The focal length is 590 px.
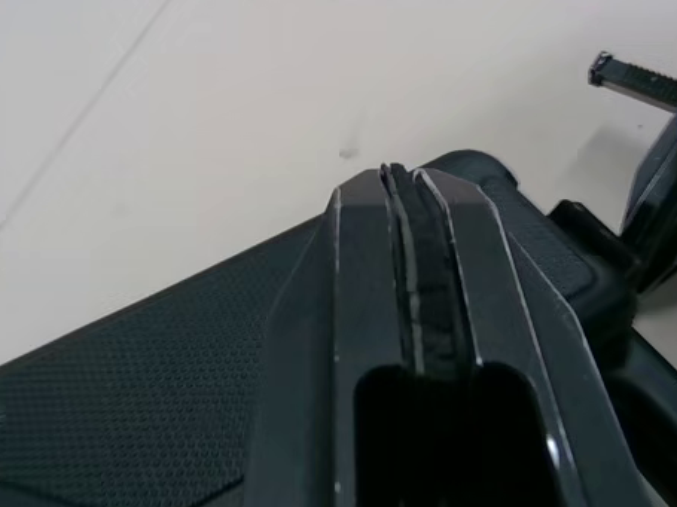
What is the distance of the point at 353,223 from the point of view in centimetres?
7.0

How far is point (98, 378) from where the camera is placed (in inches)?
4.55

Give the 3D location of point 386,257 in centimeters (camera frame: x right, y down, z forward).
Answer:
(0.5, 0.0, 6.6)

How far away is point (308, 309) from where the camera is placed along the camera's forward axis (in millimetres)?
64

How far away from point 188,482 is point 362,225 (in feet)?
0.179

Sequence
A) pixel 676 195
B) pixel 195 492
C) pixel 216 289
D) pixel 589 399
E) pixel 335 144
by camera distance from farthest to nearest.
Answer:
pixel 335 144 → pixel 676 195 → pixel 216 289 → pixel 195 492 → pixel 589 399

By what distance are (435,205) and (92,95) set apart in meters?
0.353

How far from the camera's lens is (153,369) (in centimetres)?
11.5

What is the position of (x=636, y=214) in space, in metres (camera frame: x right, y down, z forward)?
(0.106, -0.014, 0.201)

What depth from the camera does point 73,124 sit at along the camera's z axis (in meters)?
0.362

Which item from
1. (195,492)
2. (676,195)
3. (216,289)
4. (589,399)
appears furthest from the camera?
(676,195)

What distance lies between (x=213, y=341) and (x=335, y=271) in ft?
0.198

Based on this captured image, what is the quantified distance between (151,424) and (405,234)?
0.063 metres

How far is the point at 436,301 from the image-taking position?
6.4cm

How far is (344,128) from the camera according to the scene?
313 mm

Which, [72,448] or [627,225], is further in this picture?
[627,225]

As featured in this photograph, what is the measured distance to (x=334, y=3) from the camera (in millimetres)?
374

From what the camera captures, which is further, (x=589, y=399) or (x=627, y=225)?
(x=627, y=225)

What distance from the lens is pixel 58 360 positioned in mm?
119

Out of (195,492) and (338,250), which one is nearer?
(338,250)

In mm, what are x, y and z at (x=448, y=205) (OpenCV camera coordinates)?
(14, -6, 73)

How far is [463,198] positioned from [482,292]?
0.052 feet
